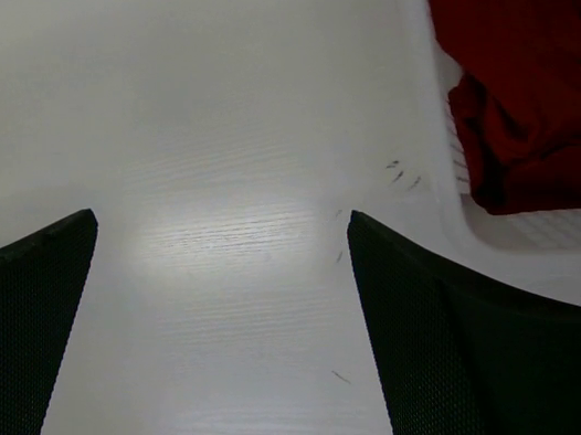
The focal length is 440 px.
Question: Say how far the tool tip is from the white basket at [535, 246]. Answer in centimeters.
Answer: 19.3 centimeters.

